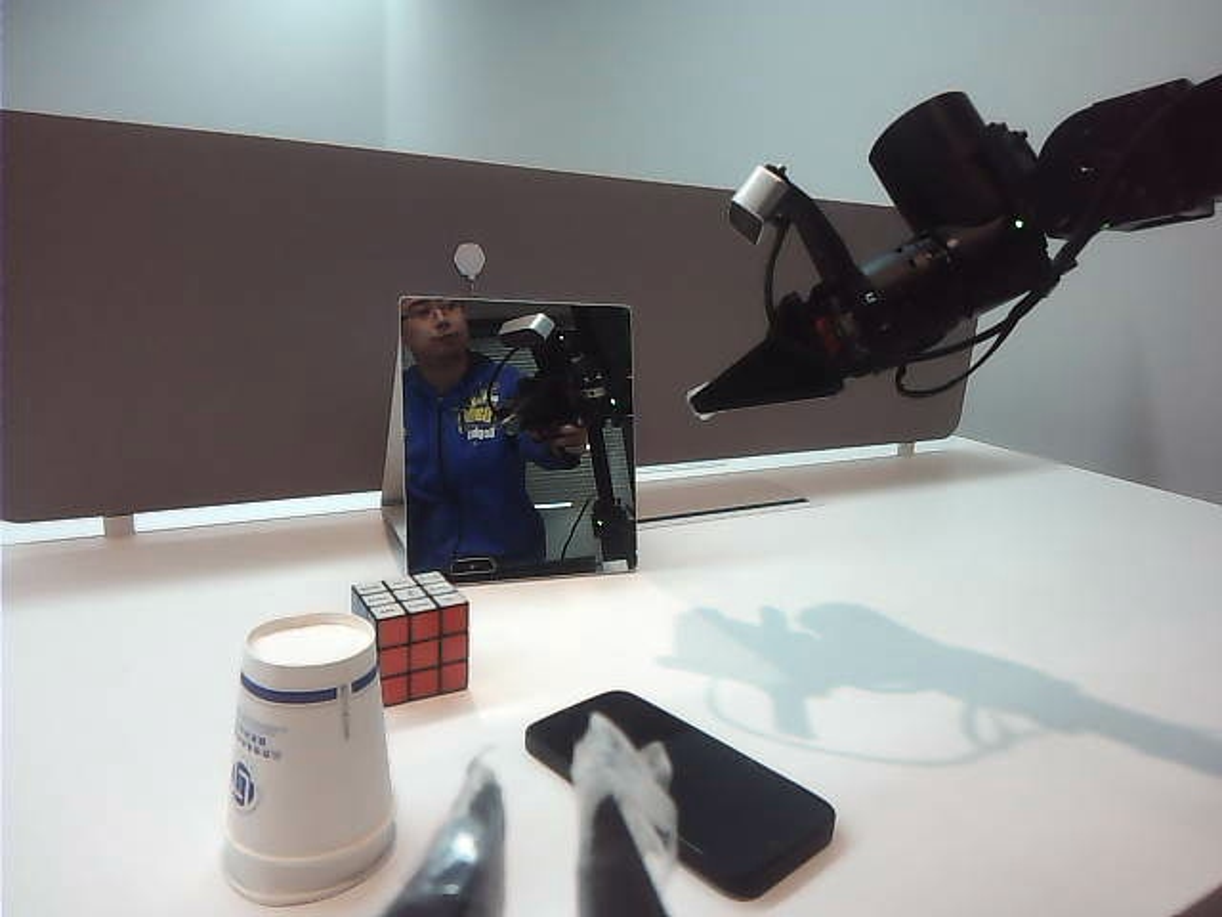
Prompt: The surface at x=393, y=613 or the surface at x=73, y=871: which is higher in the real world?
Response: the surface at x=393, y=613

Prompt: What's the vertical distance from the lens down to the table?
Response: approx. 27.8 cm

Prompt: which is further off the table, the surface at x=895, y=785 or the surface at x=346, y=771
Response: the surface at x=346, y=771

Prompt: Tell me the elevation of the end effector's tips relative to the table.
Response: approx. 21.7 cm

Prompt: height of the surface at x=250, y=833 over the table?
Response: approx. 3.0 cm

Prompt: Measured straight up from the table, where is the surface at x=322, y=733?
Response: approx. 7.5 cm

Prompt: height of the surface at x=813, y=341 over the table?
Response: approx. 22.9 cm

